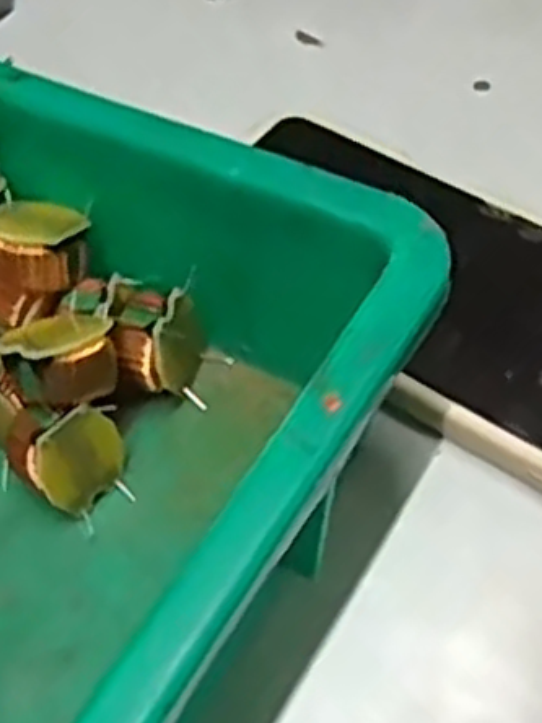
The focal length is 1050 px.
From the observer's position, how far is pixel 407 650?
268 millimetres

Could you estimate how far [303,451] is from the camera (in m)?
0.214

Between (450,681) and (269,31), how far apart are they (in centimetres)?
26.6

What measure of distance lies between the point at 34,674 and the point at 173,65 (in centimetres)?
25.2

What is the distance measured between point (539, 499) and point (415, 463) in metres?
0.034

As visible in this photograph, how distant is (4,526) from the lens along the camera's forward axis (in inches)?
11.59

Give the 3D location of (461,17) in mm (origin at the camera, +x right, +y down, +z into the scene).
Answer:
(74, -134, 411)

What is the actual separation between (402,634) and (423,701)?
0.67 inches

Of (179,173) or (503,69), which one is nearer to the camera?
(179,173)

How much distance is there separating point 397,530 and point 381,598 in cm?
2.1

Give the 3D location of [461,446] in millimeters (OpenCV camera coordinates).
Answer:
(53, 24, 300)

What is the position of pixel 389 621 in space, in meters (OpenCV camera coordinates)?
(0.030, 0.066, 0.272)

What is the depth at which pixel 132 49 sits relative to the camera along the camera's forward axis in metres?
0.425

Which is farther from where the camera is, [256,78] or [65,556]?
[256,78]

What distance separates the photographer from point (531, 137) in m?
0.375

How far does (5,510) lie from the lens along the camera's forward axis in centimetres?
29.7

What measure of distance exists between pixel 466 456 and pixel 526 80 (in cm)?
16.4

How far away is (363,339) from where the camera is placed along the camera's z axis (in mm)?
230

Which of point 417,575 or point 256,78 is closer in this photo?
point 417,575

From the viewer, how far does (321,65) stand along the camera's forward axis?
405 millimetres

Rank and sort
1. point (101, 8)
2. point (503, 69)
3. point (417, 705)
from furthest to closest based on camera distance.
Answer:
point (101, 8), point (503, 69), point (417, 705)

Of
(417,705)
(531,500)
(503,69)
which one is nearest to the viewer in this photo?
(417,705)

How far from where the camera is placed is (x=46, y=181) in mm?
305
